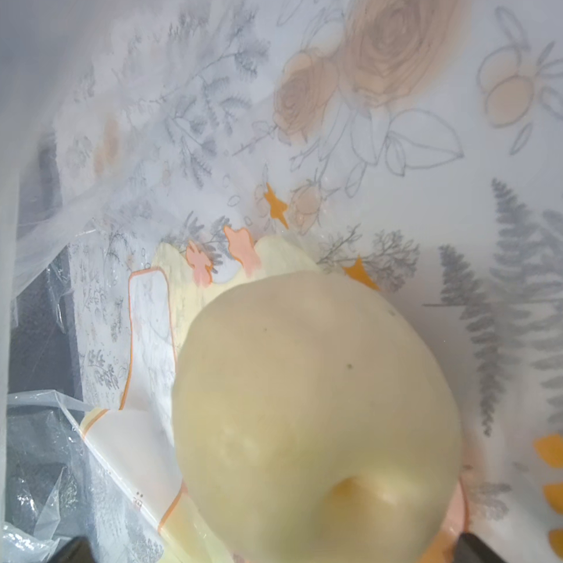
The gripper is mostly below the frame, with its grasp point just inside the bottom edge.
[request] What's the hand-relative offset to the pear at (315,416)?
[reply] right 1.0 centimeters, up 3.2 centimeters and forward 1.0 centimeters
